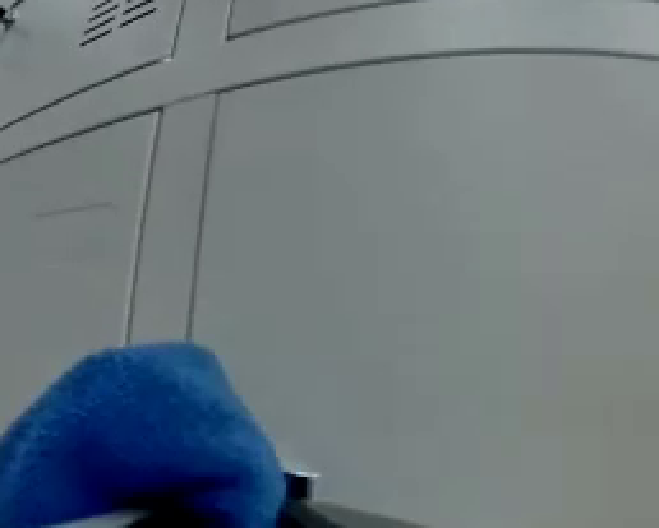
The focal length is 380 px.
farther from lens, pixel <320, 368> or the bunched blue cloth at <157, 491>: pixel <320, 368>
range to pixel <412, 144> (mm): 133
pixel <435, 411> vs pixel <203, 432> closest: pixel <203, 432>
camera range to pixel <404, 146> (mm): 133
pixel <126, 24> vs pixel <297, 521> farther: pixel <126, 24>
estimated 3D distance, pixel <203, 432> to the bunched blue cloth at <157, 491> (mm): 19
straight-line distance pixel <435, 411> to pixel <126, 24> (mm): 257
